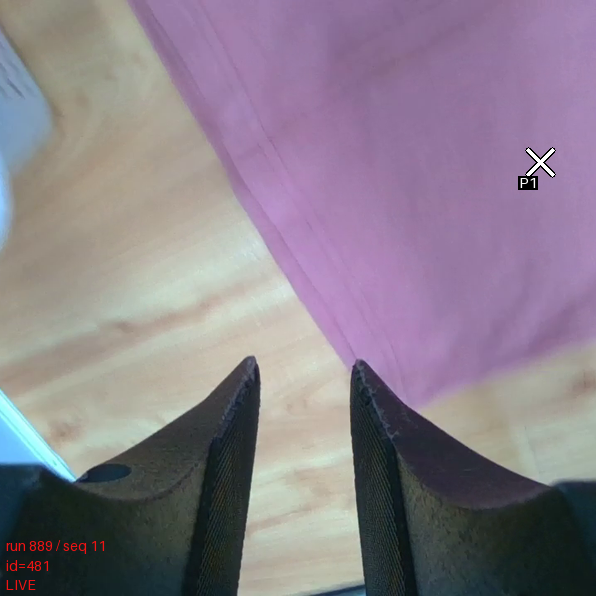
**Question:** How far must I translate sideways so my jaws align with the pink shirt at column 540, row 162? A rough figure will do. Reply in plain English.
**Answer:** It's 4 inches right.

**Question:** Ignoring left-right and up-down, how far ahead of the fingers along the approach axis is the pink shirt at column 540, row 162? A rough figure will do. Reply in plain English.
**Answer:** Around 5 inches forward.

